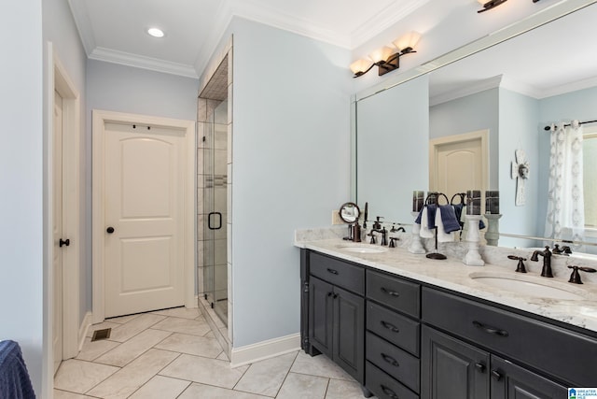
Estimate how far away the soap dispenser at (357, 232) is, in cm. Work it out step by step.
Opposite edges: (356, 221), (357, 242)
Actual span ≈ 17.6 cm
Span in the image = sqrt((357 - 356)^2 + (242 - 221)^2) = 21 px
Focal length ≈ 300 px
Depth = focal length * actual span / span in the image = 300 * 17.6 / 21 = 251.4 cm
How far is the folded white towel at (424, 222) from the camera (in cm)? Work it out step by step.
Opposite edges: (426, 207), (426, 238)
Actual span ≈ 20.0 cm
Span in the image = 238 - 207 = 31 px
Depth = focal length * actual span / span in the image = 300 * 20.0 / 31 = 193.5 cm
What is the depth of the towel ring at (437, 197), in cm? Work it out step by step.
Opposite edges: (425, 199), (449, 202)
Actual span ≈ 16.6 cm
Span in the image = sqrt((449 - 425)^2 + (202 - 199)^2) = 24 px
Depth = focal length * actual span / span in the image = 300 * 16.6 / 24 = 207.5 cm
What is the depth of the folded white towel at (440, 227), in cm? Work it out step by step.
Opposite edges: (439, 207), (443, 242)
Actual span ≈ 21.6 cm
Span in the image = sqrt((443 - 439)^2 + (242 - 207)^2) = 35 px
Depth = focal length * actual span / span in the image = 300 * 21.6 / 35 = 185.1 cm
